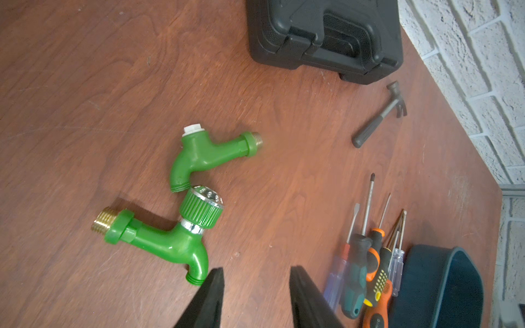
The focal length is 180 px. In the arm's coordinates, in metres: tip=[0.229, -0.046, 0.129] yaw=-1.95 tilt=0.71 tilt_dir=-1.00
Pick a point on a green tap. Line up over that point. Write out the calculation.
Green tap: at (203, 155)
Going straight down, the gripper lands at: (216, 228)
Offset right in the image ≈ -0.014 m
Offset up in the image ≈ 0.068 m
Image right, in the arm's axes = (cos(yaw), sin(yaw)) = (cos(-1.95), sin(-1.95)) = (-0.370, -0.929)
Image up, in the arm's axes = (-sin(yaw), cos(yaw)) = (0.929, -0.370)
Move = offset right × image right + offset up × image up = -0.014 × (-0.370, -0.929) + 0.068 × (0.929, -0.370) = (0.068, -0.012) m
New position = tip + move = (0.229, -0.046) + (0.068, -0.012) = (0.297, -0.058) m
Length of the move = √(0.068² + (-0.012)²) = 0.069 m
Lined up to begin with (within 0.02 m)? 0.069 ≥ 0.02, so no
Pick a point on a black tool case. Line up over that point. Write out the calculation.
Black tool case: at (340, 35)
Going straight down, the gripper lands at: (216, 228)
Offset right in the image ≈ 0.157 m
Offset up in the image ≈ 0.227 m
Image right, in the arm's axes = (cos(yaw), sin(yaw)) = (cos(-1.95), sin(-1.95)) = (-0.370, -0.929)
Image up, in the arm's axes = (-sin(yaw), cos(yaw)) = (0.929, -0.370)
Move = offset right × image right + offset up × image up = 0.157 × (-0.370, -0.929) + 0.227 × (0.929, -0.370) = (0.153, -0.230) m
New position = tip + move = (0.229, -0.046) + (0.153, -0.230) = (0.382, -0.276) m
Length of the move = √(0.153² + (-0.230)²) = 0.276 m
Lined up to begin with (within 0.02 m)? 0.276 ≥ 0.02, so no
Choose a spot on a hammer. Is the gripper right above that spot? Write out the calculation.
Hammer: at (365, 132)
Going straight down, the gripper lands at: (216, 228)
Offset right in the image ≈ 0.254 m
Offset up in the image ≈ 0.122 m
Image right, in the arm's axes = (cos(yaw), sin(yaw)) = (cos(-1.95), sin(-1.95)) = (-0.370, -0.929)
Image up, in the arm's axes = (-sin(yaw), cos(yaw)) = (0.929, -0.370)
Move = offset right × image right + offset up × image up = 0.254 × (-0.370, -0.929) + 0.122 × (0.929, -0.370) = (0.019, -0.281) m
New position = tip + move = (0.229, -0.046) + (0.019, -0.281) = (0.248, -0.327) m
Length of the move = √(0.019² + (-0.281)²) = 0.282 m
Lined up (within 0.02 m)? 0.282 ≥ 0.02, so no
